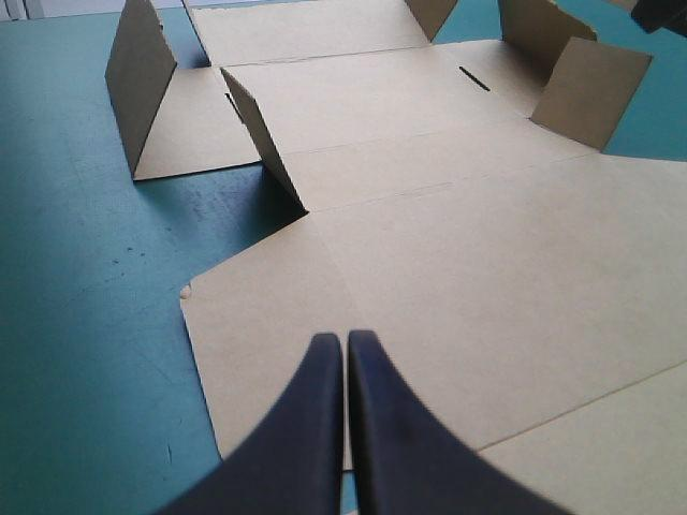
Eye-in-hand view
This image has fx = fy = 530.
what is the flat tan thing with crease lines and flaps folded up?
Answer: It's an unfolded cardboard box.
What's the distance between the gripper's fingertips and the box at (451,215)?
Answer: About 321 mm straight-line.
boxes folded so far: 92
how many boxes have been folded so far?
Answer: 92 boxes
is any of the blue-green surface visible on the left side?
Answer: yes, it is
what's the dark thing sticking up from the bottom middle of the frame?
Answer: the gripper's fingers
